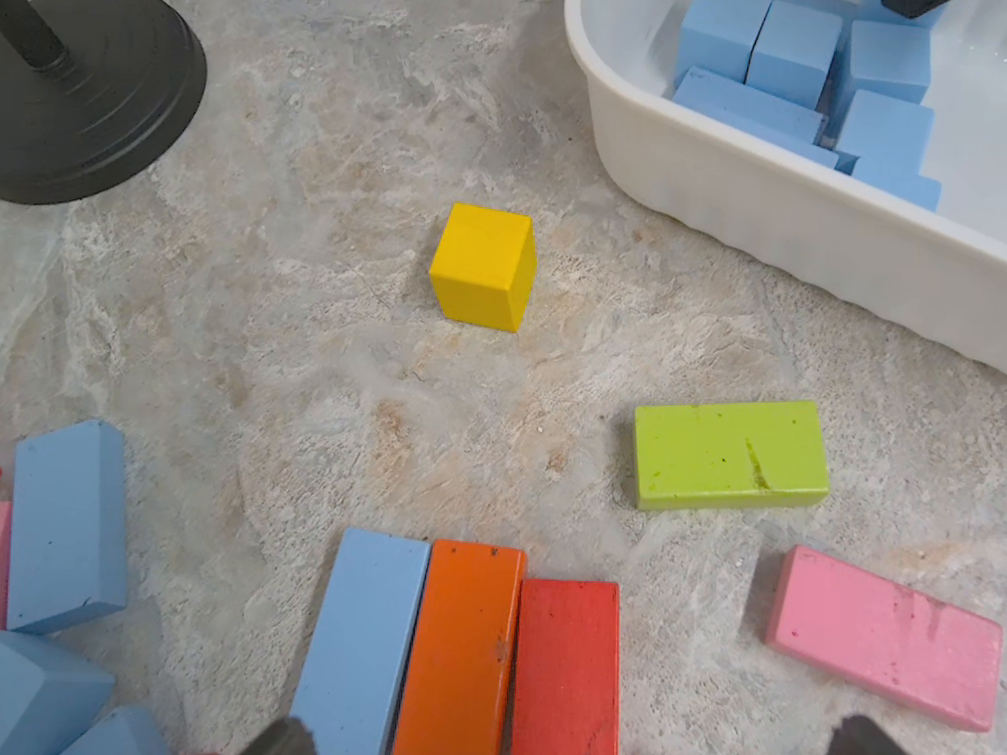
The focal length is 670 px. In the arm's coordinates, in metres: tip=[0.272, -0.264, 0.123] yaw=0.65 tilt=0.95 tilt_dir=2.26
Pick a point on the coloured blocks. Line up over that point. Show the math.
Coloured blocks: pixel (566, 694)
Going straight down, the gripper lands at: (594, 733)
Gap right in the image ≈ -0.008 m
Gap up in the image ≈ 0.010 m
Image right, in the arm's axes = (cos(yaw), sin(yaw)) = (cos(0.65), sin(0.65)) = (0.796, 0.605)
Image up, in the arm's axes = (-sin(yaw), cos(yaw)) = (-0.605, 0.796)
Move = gap right · image right + gap up · image up = -0.008 · (0.796, 0.605) + 0.010 · (-0.605, 0.796) = (-0.012, 0.003) m
Target = tip + move = (0.272, -0.264) + (-0.012, 0.003) = (0.260, -0.261) m
Distance to move = √((-0.012)² + 0.003²) = 0.012 m
Lined up before the move (within 0.02 m)? 0.012 < 0.02, so yes
